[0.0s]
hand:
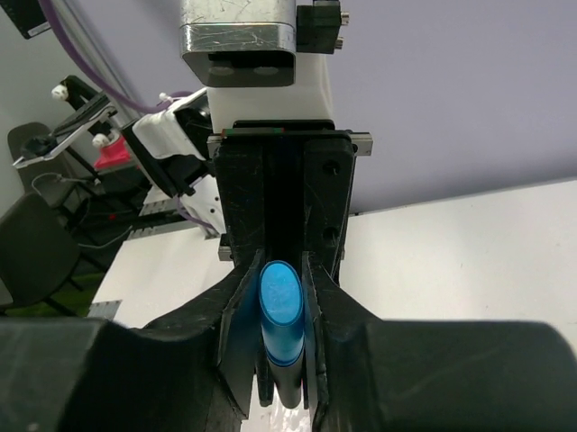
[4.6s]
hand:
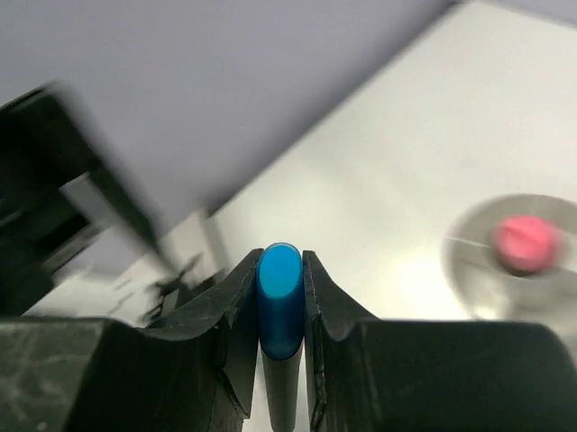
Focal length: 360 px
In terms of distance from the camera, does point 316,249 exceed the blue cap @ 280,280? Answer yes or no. yes
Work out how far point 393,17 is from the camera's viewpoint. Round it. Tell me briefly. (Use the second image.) About 0.72 m from the camera.
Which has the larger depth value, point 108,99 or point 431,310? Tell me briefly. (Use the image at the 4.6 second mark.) The more distant is point 108,99.
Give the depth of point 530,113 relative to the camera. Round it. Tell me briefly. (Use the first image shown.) It's about 0.68 m away.
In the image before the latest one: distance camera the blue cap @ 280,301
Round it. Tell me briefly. The camera is 0.12 m from the blue cap @ 280,301.
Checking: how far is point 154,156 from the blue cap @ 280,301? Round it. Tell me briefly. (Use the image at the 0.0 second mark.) Approximately 0.42 m.
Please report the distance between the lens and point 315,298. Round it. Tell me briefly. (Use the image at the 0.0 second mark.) That's 0.09 m.
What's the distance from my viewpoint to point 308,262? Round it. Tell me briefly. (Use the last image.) 0.13 m from the camera.
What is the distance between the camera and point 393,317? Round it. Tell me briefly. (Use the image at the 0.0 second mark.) Depth: 0.62 m.
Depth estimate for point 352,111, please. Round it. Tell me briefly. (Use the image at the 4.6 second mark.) The camera is 0.71 m from point 352,111.
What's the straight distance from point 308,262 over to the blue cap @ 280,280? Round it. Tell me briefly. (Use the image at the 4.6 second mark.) They're about 0.02 m apart.
